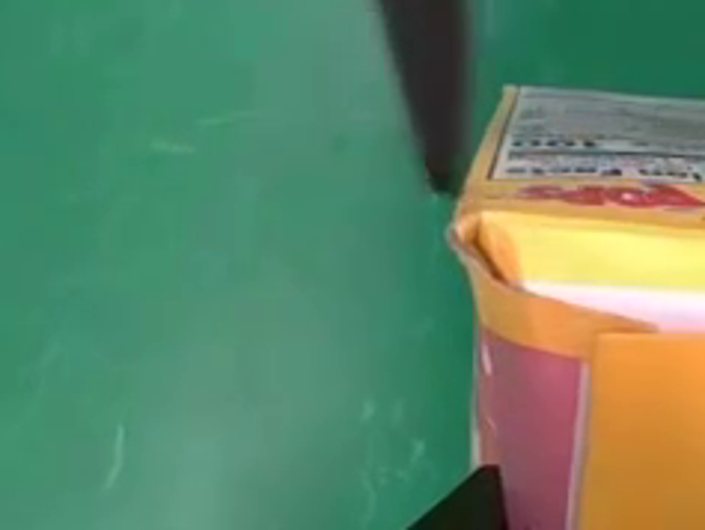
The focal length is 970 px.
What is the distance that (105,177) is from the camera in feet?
0.935

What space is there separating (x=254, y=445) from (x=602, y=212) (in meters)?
0.204

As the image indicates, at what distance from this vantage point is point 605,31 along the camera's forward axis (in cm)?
29.1

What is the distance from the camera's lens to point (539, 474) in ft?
0.249

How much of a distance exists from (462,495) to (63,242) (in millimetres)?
208

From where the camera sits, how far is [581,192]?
0.083 meters

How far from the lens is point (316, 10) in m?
0.294

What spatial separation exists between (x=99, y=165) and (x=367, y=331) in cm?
8.5

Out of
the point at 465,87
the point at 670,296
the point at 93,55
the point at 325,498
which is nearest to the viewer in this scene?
the point at 670,296

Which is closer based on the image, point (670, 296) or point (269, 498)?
point (670, 296)

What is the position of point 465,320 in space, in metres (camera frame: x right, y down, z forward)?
(0.032, 0.015, 0.274)

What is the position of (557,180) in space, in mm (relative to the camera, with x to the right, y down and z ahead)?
(19, -8, 87)

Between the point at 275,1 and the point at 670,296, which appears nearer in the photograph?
the point at 670,296

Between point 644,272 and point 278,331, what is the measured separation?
208 mm

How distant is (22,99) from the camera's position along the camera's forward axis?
29.0cm

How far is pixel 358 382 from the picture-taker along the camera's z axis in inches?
10.68

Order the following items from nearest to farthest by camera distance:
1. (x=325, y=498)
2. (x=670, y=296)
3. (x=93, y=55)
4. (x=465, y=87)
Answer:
(x=670, y=296) → (x=465, y=87) → (x=325, y=498) → (x=93, y=55)

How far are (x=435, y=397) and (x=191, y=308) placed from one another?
0.229 ft

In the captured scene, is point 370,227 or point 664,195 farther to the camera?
point 370,227

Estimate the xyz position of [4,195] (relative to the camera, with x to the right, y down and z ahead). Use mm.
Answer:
(-90, -18, 284)

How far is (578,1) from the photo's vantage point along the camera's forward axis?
29.3 cm

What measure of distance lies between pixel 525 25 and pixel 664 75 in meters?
0.045

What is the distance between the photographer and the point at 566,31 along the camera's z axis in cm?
29.2
